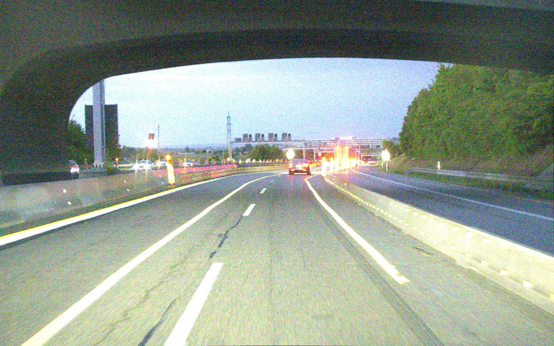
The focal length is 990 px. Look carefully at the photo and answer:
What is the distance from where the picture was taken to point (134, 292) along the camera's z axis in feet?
35.6

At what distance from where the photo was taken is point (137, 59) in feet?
131

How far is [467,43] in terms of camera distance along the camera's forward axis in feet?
155

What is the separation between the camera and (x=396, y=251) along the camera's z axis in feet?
51.4

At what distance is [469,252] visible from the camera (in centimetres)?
1385

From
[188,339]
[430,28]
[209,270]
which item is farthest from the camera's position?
[430,28]

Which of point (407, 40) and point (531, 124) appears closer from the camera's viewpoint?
point (407, 40)

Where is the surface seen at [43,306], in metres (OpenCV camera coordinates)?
(-2.29, 1.35, 9.78)

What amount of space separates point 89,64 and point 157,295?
29754 millimetres

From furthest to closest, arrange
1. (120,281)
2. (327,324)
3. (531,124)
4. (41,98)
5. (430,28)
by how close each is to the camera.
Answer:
(531,124) → (430,28) → (41,98) → (120,281) → (327,324)

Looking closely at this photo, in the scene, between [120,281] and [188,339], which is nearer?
[188,339]

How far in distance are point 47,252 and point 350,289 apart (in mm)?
5777

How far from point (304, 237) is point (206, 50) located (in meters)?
24.1

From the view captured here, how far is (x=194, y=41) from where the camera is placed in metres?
41.1

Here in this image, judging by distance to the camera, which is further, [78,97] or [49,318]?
[78,97]

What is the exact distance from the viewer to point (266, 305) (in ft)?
32.8

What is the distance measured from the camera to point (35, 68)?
31.8m

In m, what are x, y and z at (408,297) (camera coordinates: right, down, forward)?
(1.43, 1.37, 10.61)

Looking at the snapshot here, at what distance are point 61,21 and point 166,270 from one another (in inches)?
799

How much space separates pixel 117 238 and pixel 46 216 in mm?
6230

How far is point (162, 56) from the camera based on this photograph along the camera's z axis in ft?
133

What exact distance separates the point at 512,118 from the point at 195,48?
3236cm

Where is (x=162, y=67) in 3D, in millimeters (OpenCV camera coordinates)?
(-4723, -4277, 41520)
